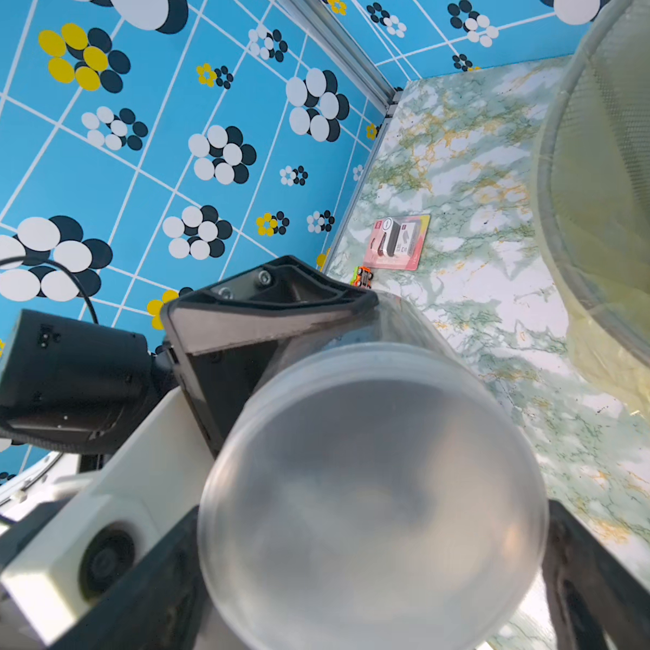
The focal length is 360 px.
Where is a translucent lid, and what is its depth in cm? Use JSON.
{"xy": [424, 520], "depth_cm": 8.5}
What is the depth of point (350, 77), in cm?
78.6
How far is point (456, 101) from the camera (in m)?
0.643
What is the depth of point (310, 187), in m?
0.813
